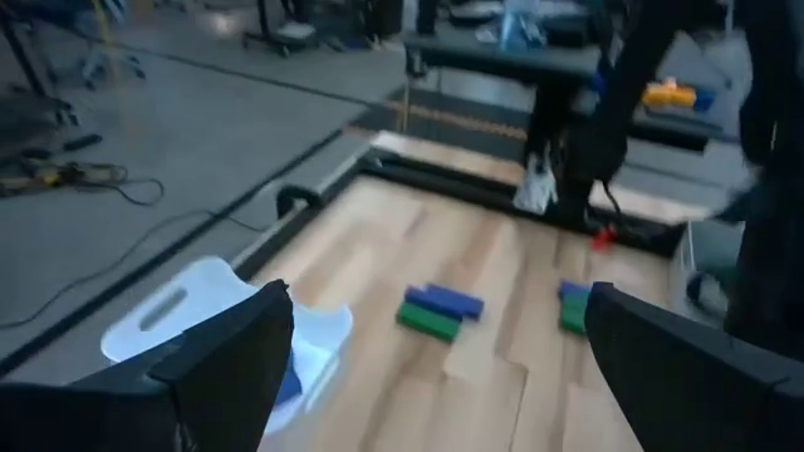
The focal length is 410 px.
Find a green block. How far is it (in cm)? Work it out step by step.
Position in the image: (420, 319)
Opposite edges: (399, 311), (457, 333)
Size in the image = √((457 − 399)² + (333 − 311)²) = 62 px
Real size ≈ 7.3 cm
Distance from the camera = focal length × real size / size in the image = 410 × 7.3 / 62 = 48.3 cm
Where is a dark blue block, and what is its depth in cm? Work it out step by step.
Position in the image: (470, 303)
Opposite edges: (428, 285), (481, 311)
Size in the image = √((481 − 428)² + (311 − 285)²) = 59 px
Real size ≈ 7.2 cm
Distance from the camera = focal length × real size / size in the image = 410 × 7.2 / 59 = 50.0 cm
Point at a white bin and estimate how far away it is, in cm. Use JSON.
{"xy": [205, 289], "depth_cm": 44.8}
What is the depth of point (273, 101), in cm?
320.6
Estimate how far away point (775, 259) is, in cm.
26.2
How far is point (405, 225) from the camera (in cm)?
64.3
